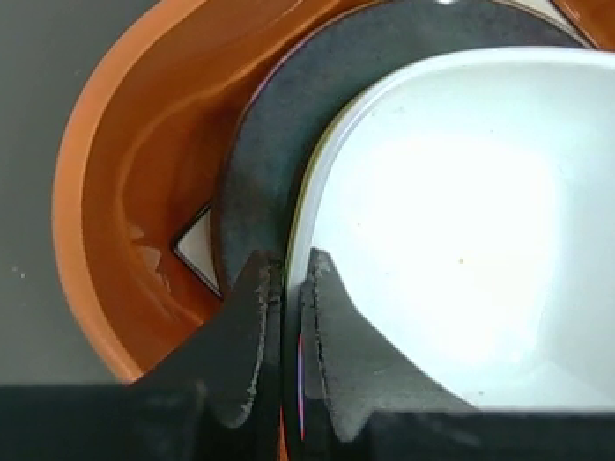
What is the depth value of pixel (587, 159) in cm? 15.3
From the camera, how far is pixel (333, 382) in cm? 8.1
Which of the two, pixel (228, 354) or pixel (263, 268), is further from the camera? pixel (263, 268)
